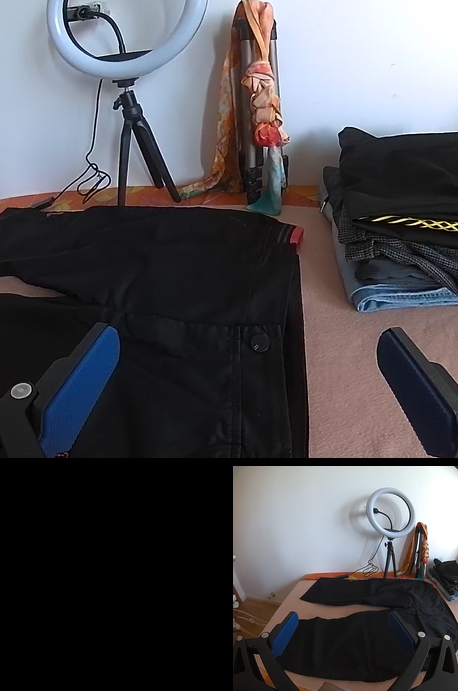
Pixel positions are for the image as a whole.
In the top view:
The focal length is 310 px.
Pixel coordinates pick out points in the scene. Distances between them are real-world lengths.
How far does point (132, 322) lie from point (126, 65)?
1.140 ft

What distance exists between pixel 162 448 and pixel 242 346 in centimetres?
11.7

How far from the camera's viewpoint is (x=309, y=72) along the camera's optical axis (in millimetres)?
454

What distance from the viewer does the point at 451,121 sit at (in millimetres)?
449

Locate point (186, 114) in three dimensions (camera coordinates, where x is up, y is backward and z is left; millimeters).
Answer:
(200, -522, 75)

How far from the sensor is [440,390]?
2.39 inches

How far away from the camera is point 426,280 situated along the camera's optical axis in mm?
278

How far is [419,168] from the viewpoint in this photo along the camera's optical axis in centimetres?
35.8

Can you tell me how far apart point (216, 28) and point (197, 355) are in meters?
0.465

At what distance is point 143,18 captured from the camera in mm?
428

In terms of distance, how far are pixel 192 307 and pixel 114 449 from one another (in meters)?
0.163

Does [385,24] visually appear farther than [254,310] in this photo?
Yes

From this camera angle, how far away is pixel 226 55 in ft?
1.401

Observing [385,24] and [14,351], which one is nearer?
[14,351]

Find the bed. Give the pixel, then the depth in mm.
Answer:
[421,330], 277 mm

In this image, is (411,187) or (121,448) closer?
(121,448)

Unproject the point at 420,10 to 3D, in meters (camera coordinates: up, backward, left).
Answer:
(0.365, -0.354, -0.309)

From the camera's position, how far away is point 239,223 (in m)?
0.445
